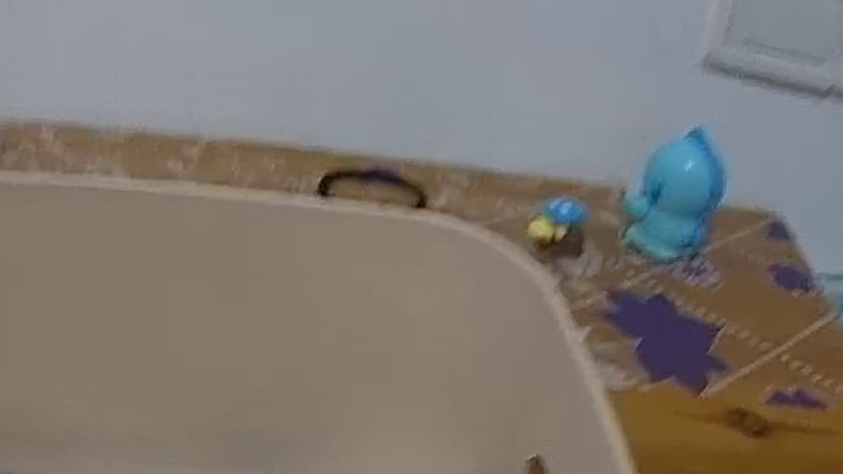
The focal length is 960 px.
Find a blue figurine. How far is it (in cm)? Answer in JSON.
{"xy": [681, 193], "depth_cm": 48.3}
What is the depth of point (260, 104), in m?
0.561
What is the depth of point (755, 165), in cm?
56.6
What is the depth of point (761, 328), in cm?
46.4
